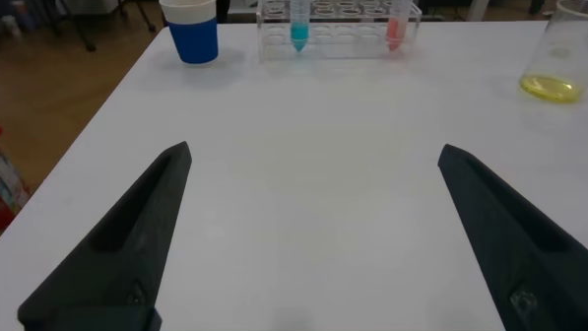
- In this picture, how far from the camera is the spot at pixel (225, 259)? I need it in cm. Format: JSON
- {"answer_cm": 25.1}
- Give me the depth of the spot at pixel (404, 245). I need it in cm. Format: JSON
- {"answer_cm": 26.1}
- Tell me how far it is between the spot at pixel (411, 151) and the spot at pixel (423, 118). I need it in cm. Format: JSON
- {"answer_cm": 6.8}
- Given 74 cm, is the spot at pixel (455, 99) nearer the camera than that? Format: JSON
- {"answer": true}
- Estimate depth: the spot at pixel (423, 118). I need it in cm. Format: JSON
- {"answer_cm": 39.0}
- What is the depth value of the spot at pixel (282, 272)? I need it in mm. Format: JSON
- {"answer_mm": 244}
